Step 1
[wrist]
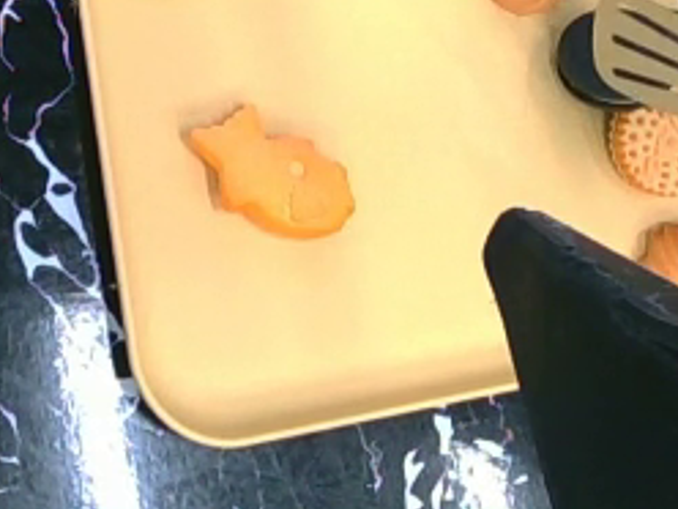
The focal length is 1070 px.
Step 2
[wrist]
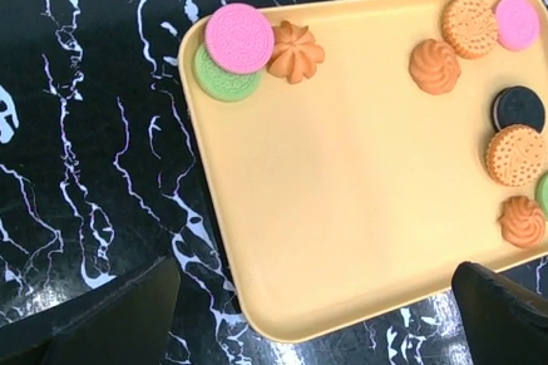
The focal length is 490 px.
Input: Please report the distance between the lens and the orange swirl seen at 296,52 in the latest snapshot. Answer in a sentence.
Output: The depth of the orange swirl seen at 296,52 in the latest snapshot is 331 millimeters.
